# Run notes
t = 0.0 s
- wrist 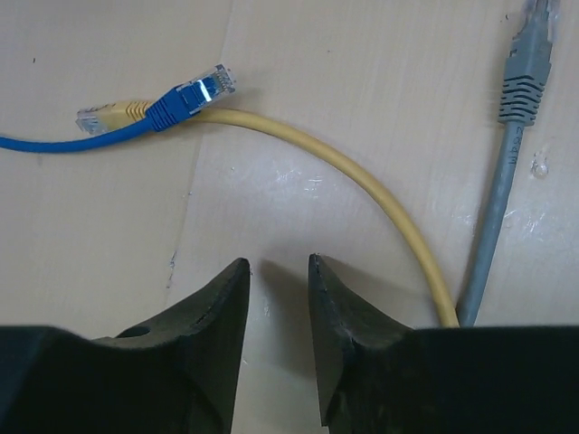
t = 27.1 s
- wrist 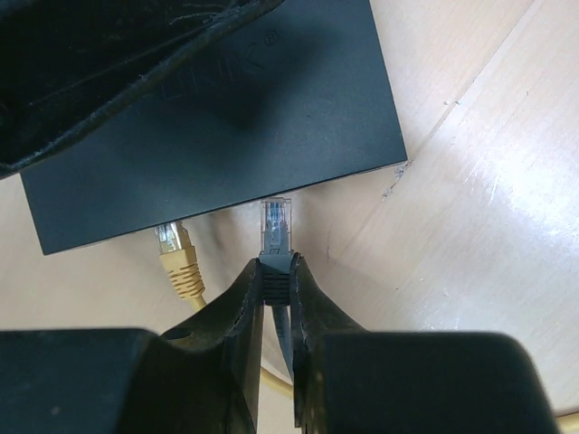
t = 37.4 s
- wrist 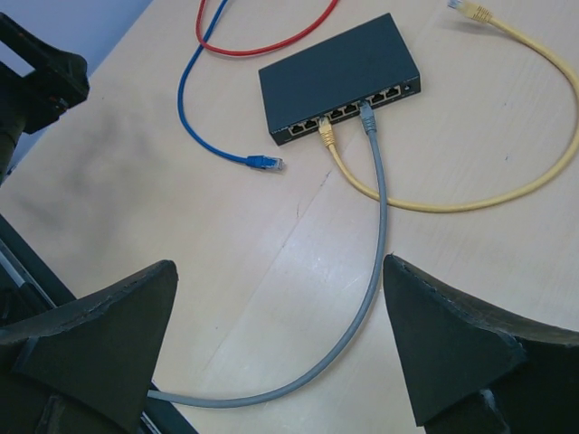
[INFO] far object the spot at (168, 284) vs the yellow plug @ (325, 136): the yellow plug @ (325, 136)
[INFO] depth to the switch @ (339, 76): 36.9 centimeters
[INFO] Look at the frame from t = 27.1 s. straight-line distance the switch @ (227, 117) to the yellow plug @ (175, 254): 6.3 centimeters
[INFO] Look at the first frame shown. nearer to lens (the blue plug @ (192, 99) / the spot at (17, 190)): the blue plug @ (192, 99)
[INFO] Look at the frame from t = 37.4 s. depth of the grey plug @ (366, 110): 35.1 centimeters
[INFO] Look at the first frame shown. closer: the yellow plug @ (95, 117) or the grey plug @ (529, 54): the grey plug
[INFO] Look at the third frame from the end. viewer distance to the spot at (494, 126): 13.0 centimeters
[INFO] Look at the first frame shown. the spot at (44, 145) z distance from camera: 18.8 centimeters
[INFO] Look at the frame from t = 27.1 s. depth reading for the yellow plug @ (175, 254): 15.4 centimeters
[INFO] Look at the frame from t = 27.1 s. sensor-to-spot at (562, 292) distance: 14.3 centimeters
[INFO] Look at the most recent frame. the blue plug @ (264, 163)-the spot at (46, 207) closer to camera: the blue plug @ (264, 163)
